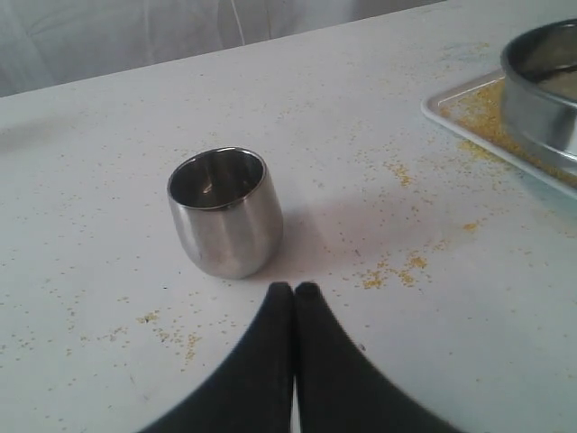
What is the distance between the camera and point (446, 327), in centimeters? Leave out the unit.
26.8
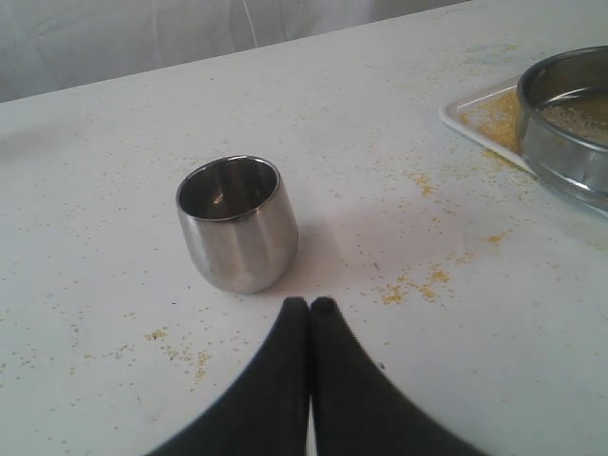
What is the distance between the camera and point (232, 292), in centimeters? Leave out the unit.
31.0
